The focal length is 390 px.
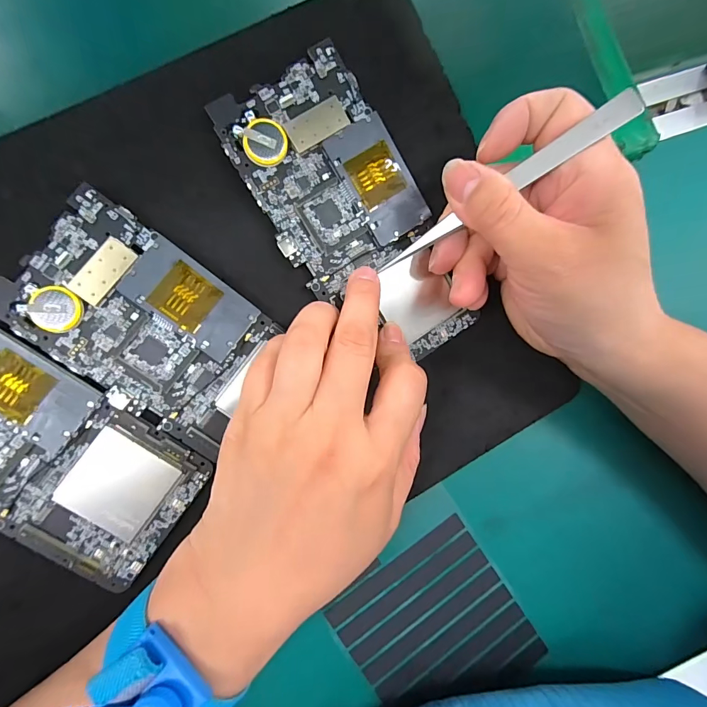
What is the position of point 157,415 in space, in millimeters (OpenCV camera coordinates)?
(-93, 29, 185)

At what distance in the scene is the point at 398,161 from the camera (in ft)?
0.64

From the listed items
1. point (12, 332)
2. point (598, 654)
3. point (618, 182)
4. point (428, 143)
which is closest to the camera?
point (618, 182)

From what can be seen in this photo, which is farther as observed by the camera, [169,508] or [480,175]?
[169,508]

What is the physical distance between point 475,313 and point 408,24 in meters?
0.15

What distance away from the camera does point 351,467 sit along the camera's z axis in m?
0.15

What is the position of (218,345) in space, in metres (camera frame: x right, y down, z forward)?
(-0.065, -0.004, 0.188)

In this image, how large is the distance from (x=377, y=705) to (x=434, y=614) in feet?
0.17

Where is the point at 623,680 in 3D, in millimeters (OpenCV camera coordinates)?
(150, 182, 216)

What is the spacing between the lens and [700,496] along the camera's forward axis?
226mm

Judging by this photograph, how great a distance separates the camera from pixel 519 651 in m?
0.22

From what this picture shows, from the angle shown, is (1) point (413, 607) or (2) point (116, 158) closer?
(2) point (116, 158)

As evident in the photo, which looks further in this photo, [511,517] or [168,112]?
[511,517]

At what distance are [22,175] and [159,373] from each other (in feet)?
0.35

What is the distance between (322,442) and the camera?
15.0 cm

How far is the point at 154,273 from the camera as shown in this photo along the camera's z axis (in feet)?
0.59

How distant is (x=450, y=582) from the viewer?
0.728 feet

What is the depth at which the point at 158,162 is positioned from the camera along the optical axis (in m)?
0.19

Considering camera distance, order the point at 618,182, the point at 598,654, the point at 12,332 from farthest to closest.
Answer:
the point at 598,654, the point at 12,332, the point at 618,182

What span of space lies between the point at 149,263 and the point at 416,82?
0.525 feet

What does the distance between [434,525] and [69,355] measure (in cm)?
20.5

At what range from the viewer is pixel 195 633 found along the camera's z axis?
142 millimetres

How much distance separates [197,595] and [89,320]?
126 mm
